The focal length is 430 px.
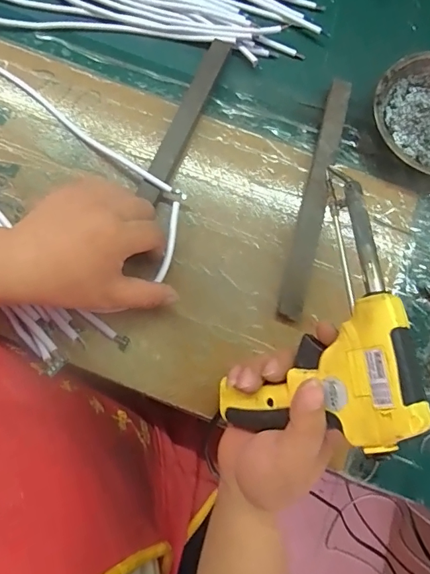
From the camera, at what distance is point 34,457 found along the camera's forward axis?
1.007 ft

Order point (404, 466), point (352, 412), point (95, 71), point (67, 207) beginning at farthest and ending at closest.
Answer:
point (95, 71)
point (404, 466)
point (67, 207)
point (352, 412)

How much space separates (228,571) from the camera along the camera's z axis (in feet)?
1.128

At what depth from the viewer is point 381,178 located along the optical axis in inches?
15.92

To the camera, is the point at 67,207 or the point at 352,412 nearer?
the point at 352,412

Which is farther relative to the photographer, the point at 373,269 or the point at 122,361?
the point at 122,361

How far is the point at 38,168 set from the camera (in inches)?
15.75

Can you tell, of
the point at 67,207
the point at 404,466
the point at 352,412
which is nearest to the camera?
the point at 352,412

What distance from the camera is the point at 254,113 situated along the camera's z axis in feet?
1.355

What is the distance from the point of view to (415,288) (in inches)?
15.49

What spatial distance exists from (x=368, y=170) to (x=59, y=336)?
12.88 inches

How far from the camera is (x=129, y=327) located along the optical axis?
0.387m

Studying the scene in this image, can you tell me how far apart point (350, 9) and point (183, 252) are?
32.5 centimetres

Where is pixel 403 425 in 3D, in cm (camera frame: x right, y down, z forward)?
(10.8, 7.7, 25.6)

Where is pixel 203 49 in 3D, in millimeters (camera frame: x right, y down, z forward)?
(-13, -244, 406)

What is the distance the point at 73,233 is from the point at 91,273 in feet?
0.104

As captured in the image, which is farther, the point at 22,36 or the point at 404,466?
the point at 22,36

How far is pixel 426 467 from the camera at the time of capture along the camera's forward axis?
378 mm

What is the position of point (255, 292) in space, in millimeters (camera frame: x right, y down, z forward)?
(37, 3, 390)

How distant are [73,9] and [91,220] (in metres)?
0.278

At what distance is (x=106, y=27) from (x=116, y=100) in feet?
0.290

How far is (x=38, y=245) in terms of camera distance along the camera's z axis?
30.4 cm

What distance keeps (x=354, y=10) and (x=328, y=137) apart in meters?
0.170
